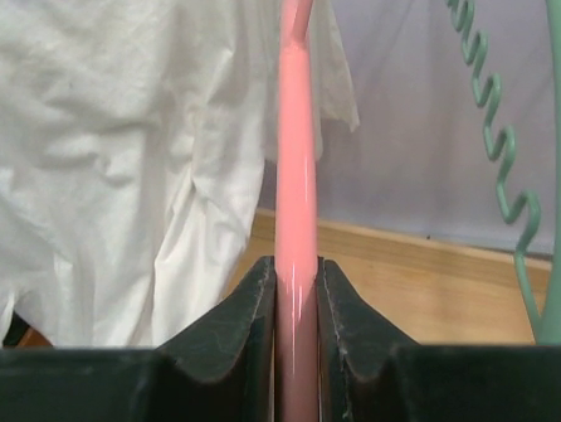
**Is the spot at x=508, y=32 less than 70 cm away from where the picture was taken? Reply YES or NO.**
YES

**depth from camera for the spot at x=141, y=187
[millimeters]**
From where the picture was taken, the spot at x=141, y=187 is about 429 mm away.

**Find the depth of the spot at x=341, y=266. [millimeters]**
Looking through the camera, the spot at x=341, y=266 is about 684 mm away.

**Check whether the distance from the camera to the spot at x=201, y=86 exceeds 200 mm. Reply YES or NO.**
YES

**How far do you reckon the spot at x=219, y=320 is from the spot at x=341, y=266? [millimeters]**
In the real scene, the spot at x=219, y=320 and the spot at x=341, y=266 are separated by 599 mm, point to point.

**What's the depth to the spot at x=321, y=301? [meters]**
In this image, the depth of the spot at x=321, y=301 is roughly 0.110 m.

